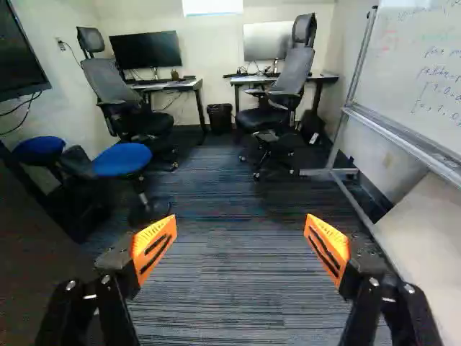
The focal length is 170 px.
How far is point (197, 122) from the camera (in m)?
2.82
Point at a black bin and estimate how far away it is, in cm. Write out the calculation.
Position in the image: (220, 113)
Edge pixels: (209, 119), (230, 118)
Size in pixels = sqrt((230 - 209)^2 + (119 - 118)^2) = 21 px
Physical size ≈ 30.9 cm
Depth = focal length * physical size / size in pixels = 170 * 30.9 / 21 = 250.1 cm
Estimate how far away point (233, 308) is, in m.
0.85
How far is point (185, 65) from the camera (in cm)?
229.8
